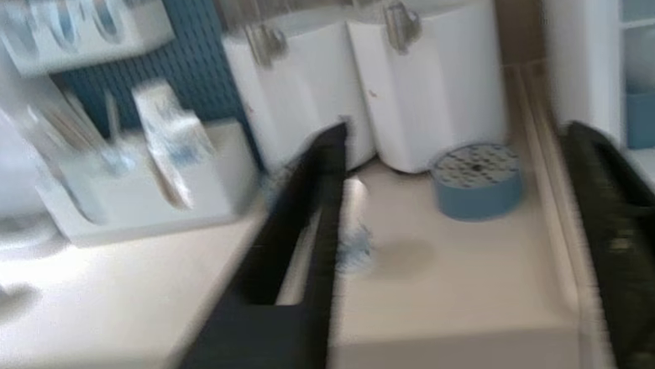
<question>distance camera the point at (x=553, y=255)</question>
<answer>0.57 meters from the camera.</answer>
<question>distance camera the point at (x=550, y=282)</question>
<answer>0.53 meters from the camera.</answer>
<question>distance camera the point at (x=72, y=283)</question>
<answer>0.81 meters from the camera.</answer>
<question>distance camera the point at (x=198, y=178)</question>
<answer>0.81 meters from the camera.</answer>
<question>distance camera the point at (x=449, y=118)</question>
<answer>0.73 meters from the camera.</answer>
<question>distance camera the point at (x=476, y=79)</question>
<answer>0.71 meters from the camera.</answer>
